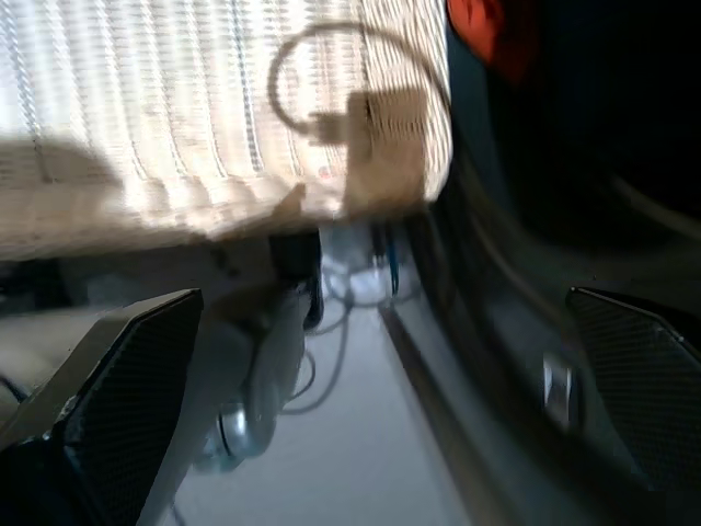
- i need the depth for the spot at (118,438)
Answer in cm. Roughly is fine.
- Approx. 8 cm
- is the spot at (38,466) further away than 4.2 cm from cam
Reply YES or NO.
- YES
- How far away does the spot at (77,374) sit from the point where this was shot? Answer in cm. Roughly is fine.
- Approx. 7 cm
